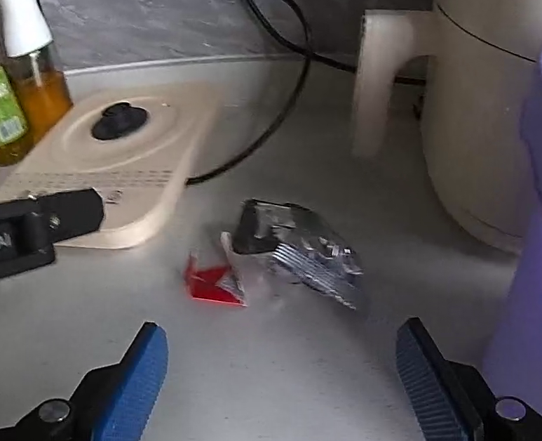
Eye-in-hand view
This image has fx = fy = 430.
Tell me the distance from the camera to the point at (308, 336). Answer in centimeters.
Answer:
23.1 cm
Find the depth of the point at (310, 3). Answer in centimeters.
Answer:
37.6 cm
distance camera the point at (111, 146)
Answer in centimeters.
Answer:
35.1 cm
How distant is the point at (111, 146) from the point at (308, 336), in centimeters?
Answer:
23.6 cm
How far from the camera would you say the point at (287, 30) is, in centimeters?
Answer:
39.6 cm
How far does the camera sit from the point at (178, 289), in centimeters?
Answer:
26.4 cm
